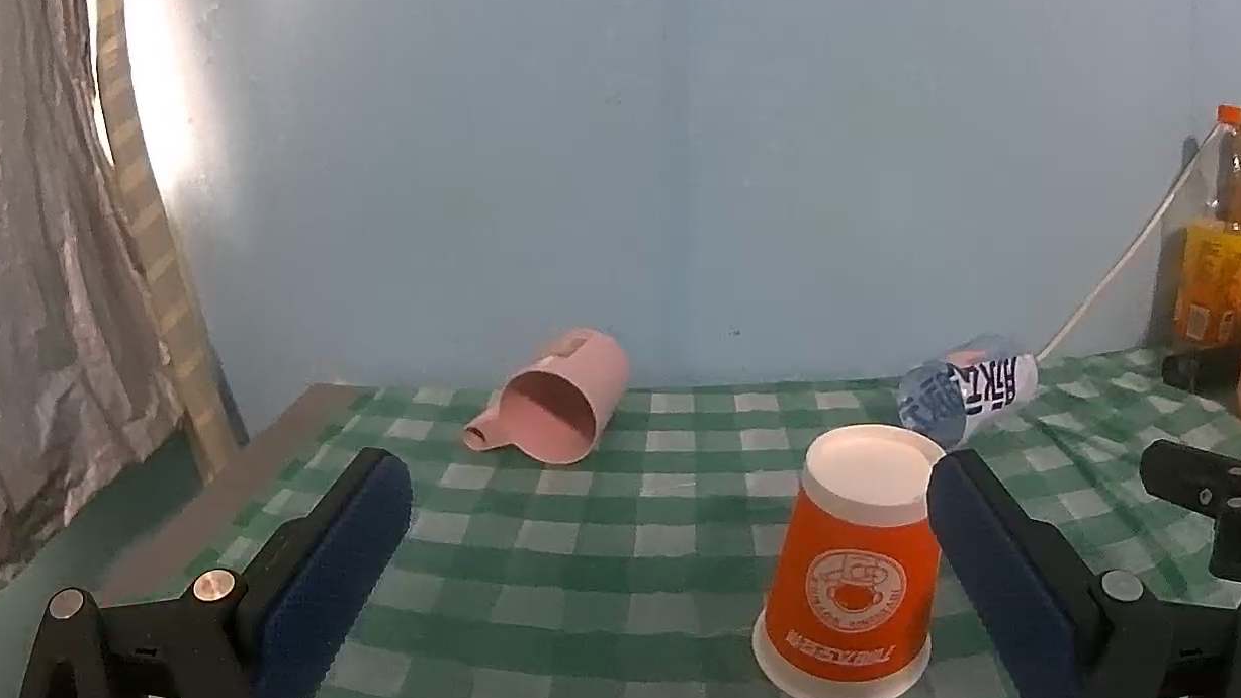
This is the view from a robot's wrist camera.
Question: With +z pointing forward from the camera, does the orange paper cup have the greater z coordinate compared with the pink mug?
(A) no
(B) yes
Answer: A

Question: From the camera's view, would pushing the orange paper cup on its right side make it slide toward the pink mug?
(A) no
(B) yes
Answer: B

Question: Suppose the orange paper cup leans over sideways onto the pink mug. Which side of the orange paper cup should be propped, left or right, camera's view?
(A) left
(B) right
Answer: A

